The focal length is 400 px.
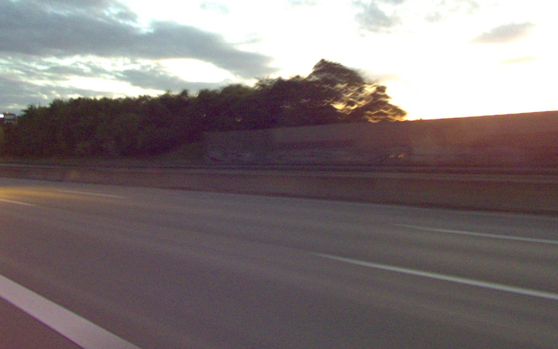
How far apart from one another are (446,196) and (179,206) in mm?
8523

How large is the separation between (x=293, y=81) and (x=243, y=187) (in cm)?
4112

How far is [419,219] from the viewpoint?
1054cm

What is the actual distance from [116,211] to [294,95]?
42.2 metres

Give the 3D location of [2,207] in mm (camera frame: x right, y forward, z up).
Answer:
(-9627, 13001, -1132)

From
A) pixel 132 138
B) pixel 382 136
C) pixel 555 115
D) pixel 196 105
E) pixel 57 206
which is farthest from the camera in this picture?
pixel 132 138

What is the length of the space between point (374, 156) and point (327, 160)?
491 cm

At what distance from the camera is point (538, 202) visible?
11.5 metres

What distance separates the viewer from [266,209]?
12.9 metres

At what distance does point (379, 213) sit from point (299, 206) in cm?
288

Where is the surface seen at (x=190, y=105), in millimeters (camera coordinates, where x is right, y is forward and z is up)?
(-15645, 68299, 11810)

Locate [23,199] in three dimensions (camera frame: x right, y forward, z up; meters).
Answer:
(-11.09, 16.28, -1.07)

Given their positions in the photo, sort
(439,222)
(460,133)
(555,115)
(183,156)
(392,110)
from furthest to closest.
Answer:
(183,156) > (392,110) > (460,133) > (555,115) > (439,222)

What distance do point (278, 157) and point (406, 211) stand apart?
3216 cm

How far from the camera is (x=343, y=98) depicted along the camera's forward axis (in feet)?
164

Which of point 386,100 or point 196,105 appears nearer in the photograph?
point 386,100

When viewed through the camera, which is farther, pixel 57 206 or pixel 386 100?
pixel 386 100

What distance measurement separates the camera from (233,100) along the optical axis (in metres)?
61.8

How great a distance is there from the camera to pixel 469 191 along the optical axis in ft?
40.9

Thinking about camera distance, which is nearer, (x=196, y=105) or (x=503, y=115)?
(x=503, y=115)

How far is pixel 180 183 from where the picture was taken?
66.2ft

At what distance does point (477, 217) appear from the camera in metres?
11.0

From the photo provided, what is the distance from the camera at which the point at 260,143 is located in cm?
4536
